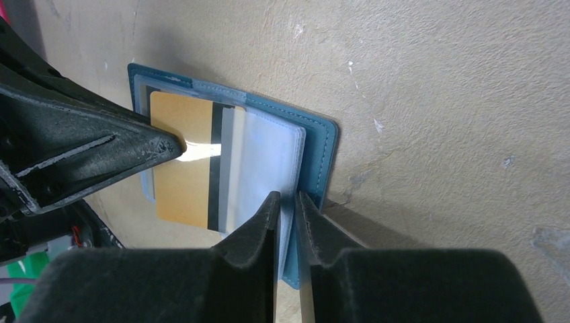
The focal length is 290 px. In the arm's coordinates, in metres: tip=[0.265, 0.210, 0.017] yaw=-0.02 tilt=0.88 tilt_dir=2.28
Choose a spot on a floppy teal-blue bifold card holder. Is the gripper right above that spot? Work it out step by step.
Floppy teal-blue bifold card holder: at (327, 148)
Going straight down, the gripper lands at: (298, 191)
Offset right in the picture ≈ 0.019 m
Offset up in the picture ≈ 0.027 m
Picture right, in the arm's axes = (cos(yaw), sin(yaw)) = (cos(-0.02), sin(-0.02)) = (1.000, -0.020)
Picture up, in the arm's axes = (-sin(yaw), cos(yaw)) = (0.020, 1.000)
Move = offset right · picture right + offset up · picture up = 0.019 · (1.000, -0.020) + 0.027 · (0.020, 1.000) = (0.020, 0.027) m
Goal = tip + move = (0.265, 0.210) + (0.020, 0.027) = (0.285, 0.237) m
Length of the move = √(0.020² + 0.027²) = 0.034 m
Lined up (within 0.02 m)? 0.034 ≥ 0.02, so no
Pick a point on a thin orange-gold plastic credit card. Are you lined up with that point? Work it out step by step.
Thin orange-gold plastic credit card: at (181, 188)
Going straight down, the gripper lands at: (298, 191)
Offset right in the picture ≈ -0.073 m
Offset up in the picture ≈ -0.008 m
Picture right, in the arm's axes = (cos(yaw), sin(yaw)) = (cos(-0.02), sin(-0.02)) = (1.000, -0.020)
Picture up, in the arm's axes = (-sin(yaw), cos(yaw)) = (0.020, 1.000)
Move = offset right · picture right + offset up · picture up = -0.073 · (1.000, -0.020) + (-0.008) · (0.020, 1.000) = (-0.073, -0.007) m
Goal = tip + move = (0.265, 0.210) + (-0.073, -0.007) = (0.192, 0.203) m
Length of the move = √((-0.073)² + (-0.007)²) = 0.073 m
Lined up (within 0.02 m)? 0.073 ≥ 0.02, so no
